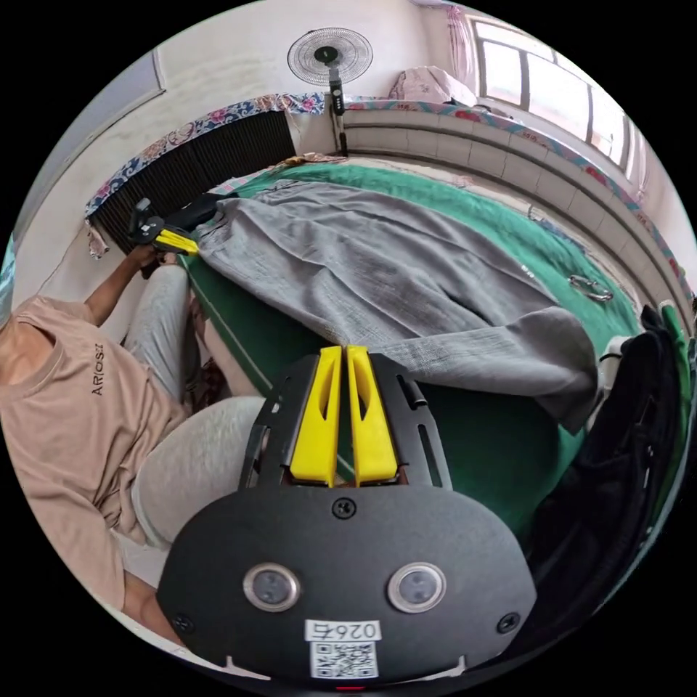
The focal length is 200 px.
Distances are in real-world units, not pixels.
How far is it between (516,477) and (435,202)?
68.0 cm

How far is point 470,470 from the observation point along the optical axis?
8.11 inches

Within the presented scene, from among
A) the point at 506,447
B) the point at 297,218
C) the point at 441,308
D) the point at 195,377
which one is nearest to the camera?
the point at 506,447

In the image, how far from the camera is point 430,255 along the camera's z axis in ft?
1.185

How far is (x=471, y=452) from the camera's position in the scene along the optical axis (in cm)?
21.6

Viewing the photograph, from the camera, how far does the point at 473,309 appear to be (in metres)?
0.296

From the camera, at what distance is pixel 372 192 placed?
0.508 metres

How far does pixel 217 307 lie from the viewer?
383 millimetres

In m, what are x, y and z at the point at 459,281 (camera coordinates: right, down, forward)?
(0.192, -0.128, 0.323)

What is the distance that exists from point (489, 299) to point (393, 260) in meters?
0.188

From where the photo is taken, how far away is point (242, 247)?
449mm

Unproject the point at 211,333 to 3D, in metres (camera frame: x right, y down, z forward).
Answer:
(-0.294, -0.041, 0.369)

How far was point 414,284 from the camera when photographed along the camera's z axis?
311 millimetres

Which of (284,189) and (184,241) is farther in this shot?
(284,189)

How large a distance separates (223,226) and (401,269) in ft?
2.145

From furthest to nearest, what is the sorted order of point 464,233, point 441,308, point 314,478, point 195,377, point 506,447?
point 195,377 → point 464,233 → point 441,308 → point 506,447 → point 314,478

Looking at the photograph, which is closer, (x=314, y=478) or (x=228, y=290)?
(x=314, y=478)

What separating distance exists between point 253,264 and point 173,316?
10.30 inches

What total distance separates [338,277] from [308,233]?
179mm

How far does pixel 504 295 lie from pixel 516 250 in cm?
20.8

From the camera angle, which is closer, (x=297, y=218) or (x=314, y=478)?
(x=314, y=478)

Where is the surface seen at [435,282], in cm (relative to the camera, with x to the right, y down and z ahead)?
(14.8, -12.5, 32.8)

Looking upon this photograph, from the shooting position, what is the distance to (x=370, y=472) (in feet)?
0.198
